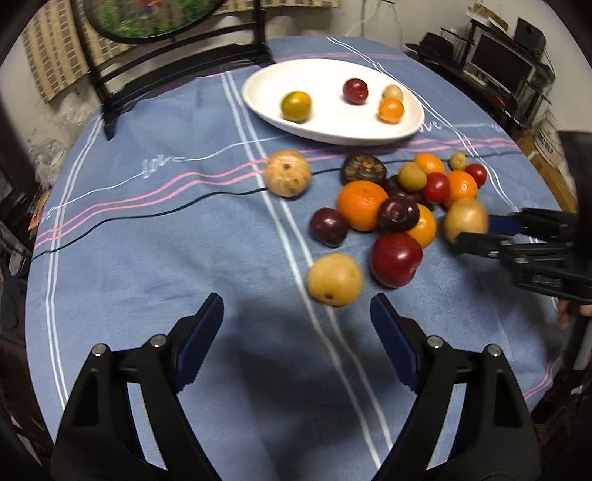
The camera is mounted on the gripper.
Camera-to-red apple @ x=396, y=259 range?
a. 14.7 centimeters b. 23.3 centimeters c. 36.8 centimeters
a.

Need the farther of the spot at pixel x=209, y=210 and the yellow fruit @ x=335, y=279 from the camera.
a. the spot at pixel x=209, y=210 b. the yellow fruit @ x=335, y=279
a.

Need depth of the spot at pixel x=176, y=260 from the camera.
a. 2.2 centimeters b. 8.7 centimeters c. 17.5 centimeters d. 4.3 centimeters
c.

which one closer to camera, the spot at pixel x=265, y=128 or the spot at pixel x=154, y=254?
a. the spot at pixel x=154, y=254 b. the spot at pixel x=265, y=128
a.

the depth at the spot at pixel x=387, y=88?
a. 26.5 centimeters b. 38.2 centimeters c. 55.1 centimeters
a.

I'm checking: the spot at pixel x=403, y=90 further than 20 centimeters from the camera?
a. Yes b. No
a.

